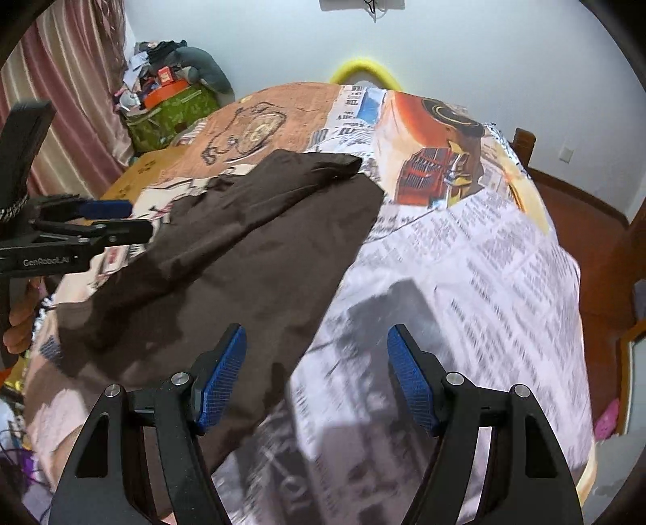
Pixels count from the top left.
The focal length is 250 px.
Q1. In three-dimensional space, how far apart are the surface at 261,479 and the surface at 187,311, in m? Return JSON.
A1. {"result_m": 0.144}

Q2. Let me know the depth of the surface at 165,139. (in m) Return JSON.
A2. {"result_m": 1.214}

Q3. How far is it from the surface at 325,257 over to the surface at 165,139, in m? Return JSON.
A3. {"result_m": 1.620}

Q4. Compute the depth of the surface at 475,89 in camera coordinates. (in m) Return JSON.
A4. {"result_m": 0.809}

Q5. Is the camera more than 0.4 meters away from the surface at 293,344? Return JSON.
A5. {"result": false}

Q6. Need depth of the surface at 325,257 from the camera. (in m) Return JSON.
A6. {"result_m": 0.184}

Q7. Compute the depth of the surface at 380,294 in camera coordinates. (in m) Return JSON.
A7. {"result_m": 0.170}

